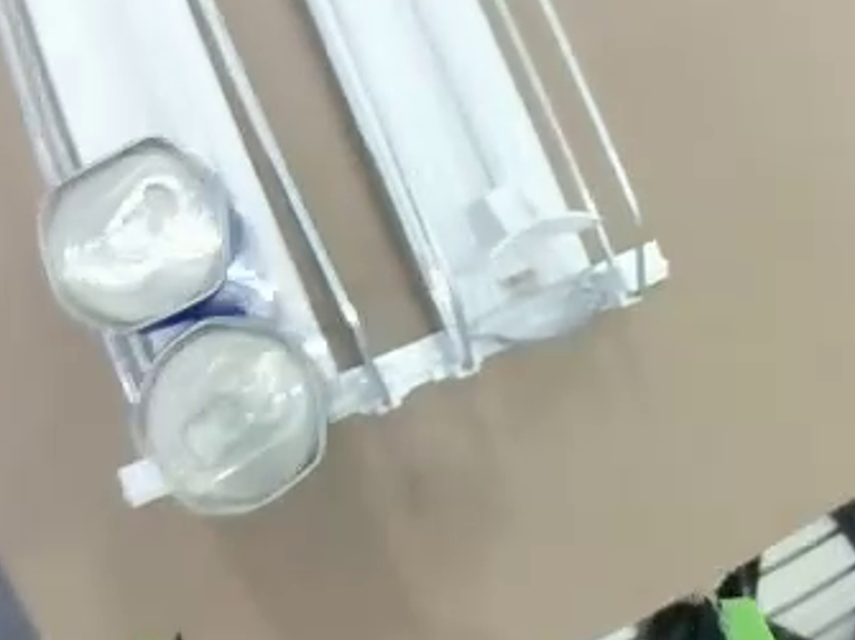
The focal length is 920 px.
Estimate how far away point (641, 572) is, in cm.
40.6
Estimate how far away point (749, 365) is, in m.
0.406
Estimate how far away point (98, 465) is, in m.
0.374
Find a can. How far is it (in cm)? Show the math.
Pixel: (236, 399)
Opposite edges: (185, 333), (281, 492)
Apparent size = sqrt((281 - 185)**2 + (492 - 333)**2) = 186 px
Physical size ~ 5.0 cm
Depth = focal length * physical size / apparent size = 920 * 5.0 / 186 = 24.7 cm
